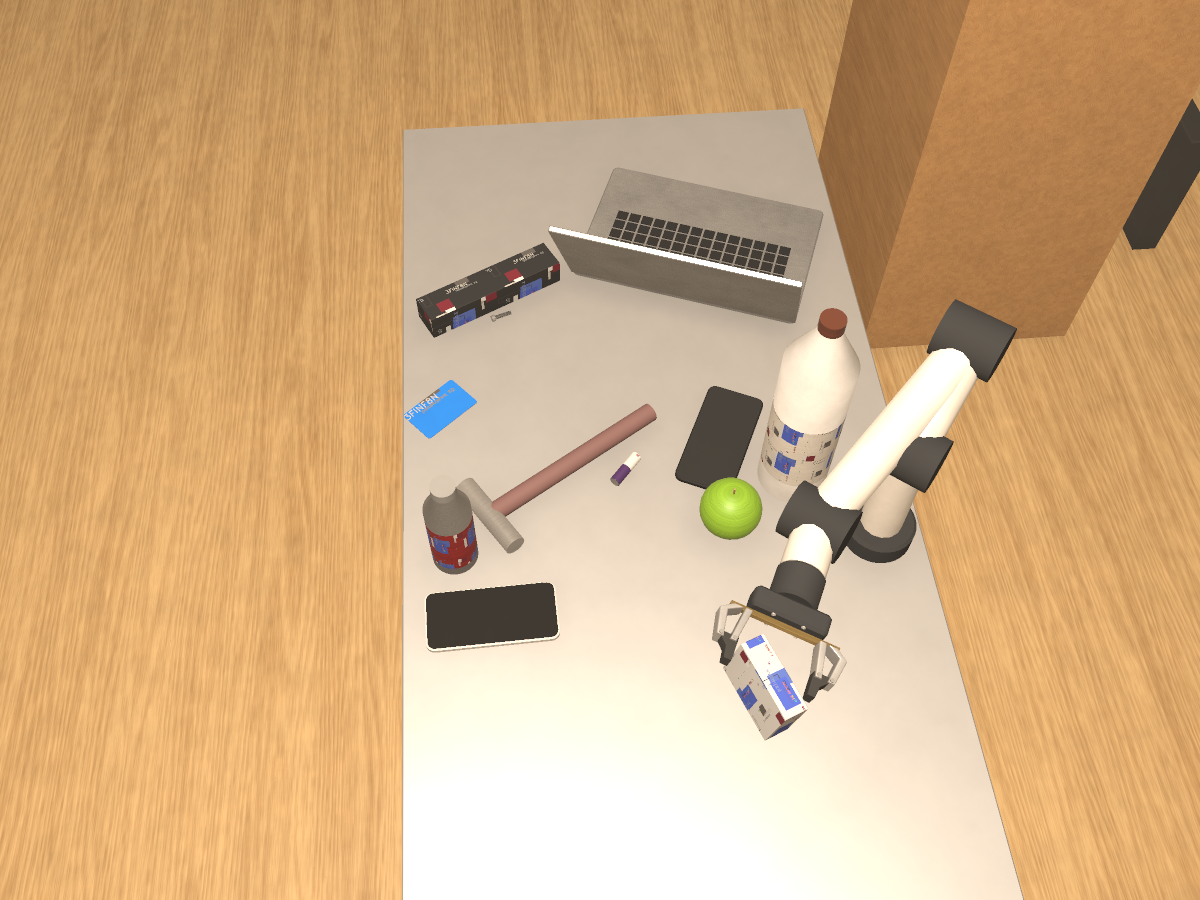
[INFO] point (713, 367) depth estimate (feet): 5.3
[INFO] lens-to-battery at (625, 468) distance (feet): 4.9
[INFO] point (477, 417) range from camera (feet): 5.1
[INFO] camera-to-phone at (491, 617) distance (feet): 4.6
[INFO] how much farther the laptop at (699, 235) is than the bottle at (809, 407) (feet): 1.3
[INFO] point (841, 267)/point (909, 865) closer to camera: point (909, 865)
